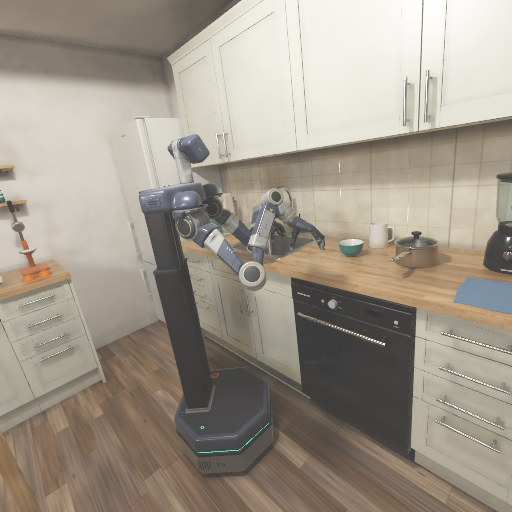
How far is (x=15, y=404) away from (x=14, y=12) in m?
2.442

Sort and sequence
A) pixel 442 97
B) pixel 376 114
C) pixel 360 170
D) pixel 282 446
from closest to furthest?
pixel 442 97 → pixel 376 114 → pixel 282 446 → pixel 360 170

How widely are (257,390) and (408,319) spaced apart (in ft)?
2.977

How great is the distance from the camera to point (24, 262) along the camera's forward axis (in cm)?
224.2

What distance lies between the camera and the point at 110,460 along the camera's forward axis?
158.6cm

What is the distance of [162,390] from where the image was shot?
205.4cm

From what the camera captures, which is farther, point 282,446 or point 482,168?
point 282,446

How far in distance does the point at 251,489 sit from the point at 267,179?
1888 mm

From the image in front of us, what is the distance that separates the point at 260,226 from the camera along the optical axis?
1019 millimetres

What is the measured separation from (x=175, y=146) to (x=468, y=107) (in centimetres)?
107.1

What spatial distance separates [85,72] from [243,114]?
5.093 ft

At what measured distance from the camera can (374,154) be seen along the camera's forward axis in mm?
1587

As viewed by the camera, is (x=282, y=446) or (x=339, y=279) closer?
(x=339, y=279)

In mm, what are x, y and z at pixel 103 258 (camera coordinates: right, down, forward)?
(-1380, 23, 2625)

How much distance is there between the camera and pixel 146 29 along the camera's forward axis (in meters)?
2.193

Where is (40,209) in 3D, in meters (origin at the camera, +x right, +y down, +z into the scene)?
(-1.684, -0.363, 2.265)

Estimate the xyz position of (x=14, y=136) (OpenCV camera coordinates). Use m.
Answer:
(-1.753, -0.867, 2.105)

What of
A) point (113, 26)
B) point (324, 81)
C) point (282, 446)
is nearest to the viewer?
point (324, 81)

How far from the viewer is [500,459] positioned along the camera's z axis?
1.032m

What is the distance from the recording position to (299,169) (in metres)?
1.977

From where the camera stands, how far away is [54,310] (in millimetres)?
1931

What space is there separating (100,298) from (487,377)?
276.9cm

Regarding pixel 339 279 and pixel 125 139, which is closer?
pixel 339 279
